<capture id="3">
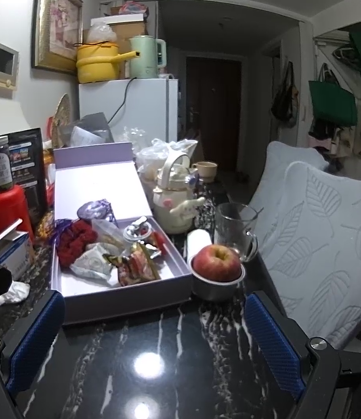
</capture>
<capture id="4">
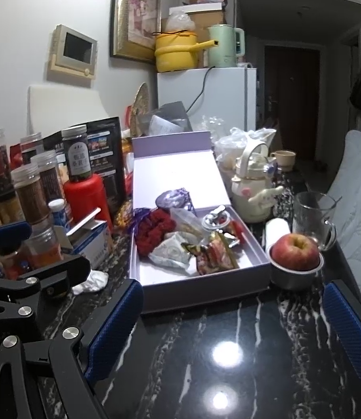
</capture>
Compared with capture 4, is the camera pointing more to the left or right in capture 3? right
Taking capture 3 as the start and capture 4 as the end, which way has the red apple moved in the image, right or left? right
